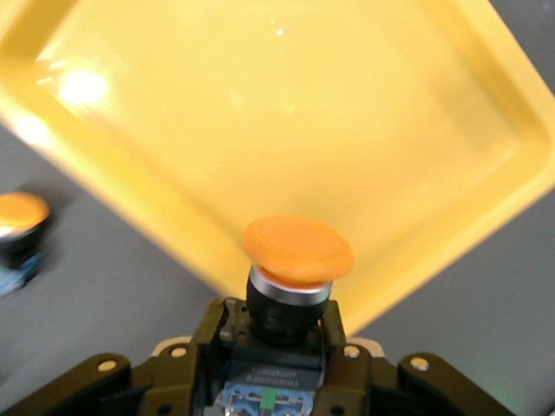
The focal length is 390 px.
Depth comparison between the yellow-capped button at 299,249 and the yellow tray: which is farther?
yellow tray
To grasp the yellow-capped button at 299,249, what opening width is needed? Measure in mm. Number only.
36
